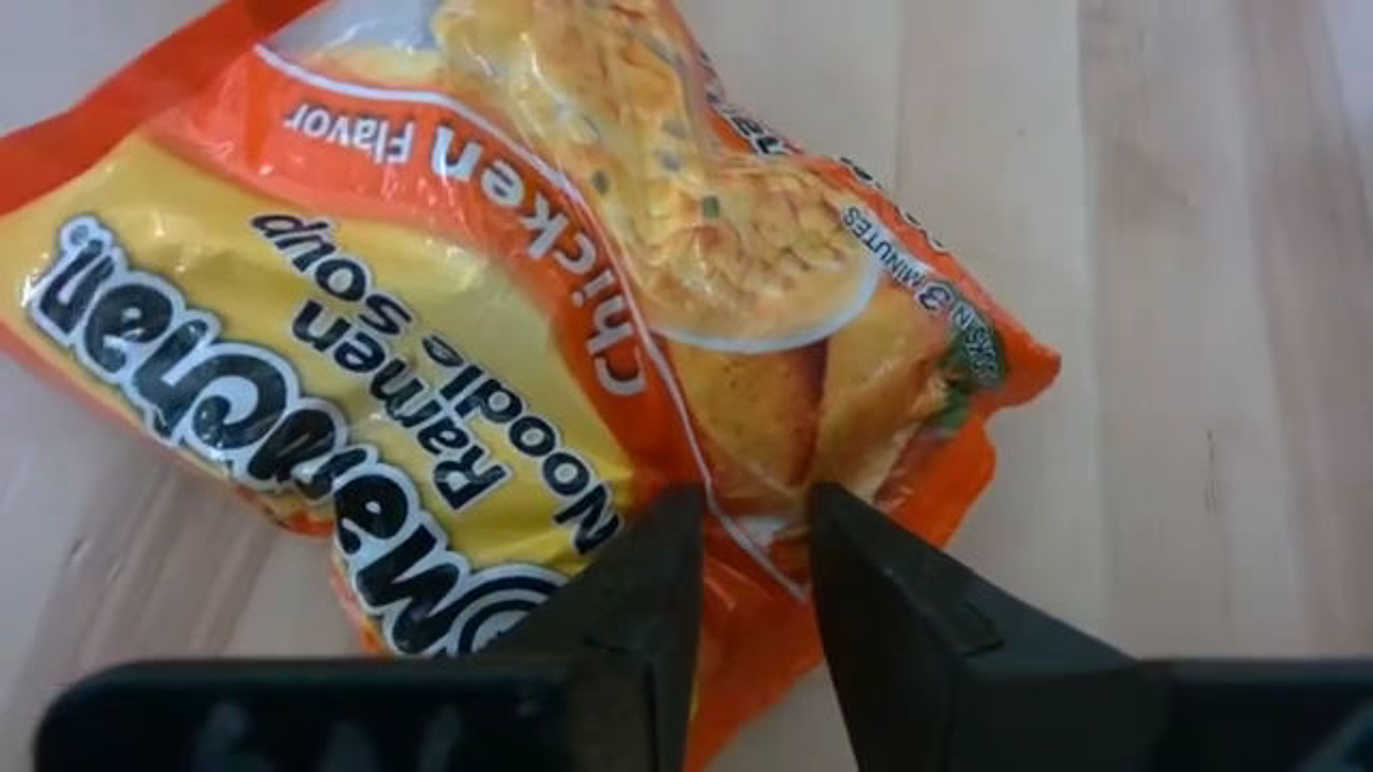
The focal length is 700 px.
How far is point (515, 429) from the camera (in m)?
0.094
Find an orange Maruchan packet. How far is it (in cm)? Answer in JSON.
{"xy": [425, 256], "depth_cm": 9.5}
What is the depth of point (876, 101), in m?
0.146
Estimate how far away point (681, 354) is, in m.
0.093
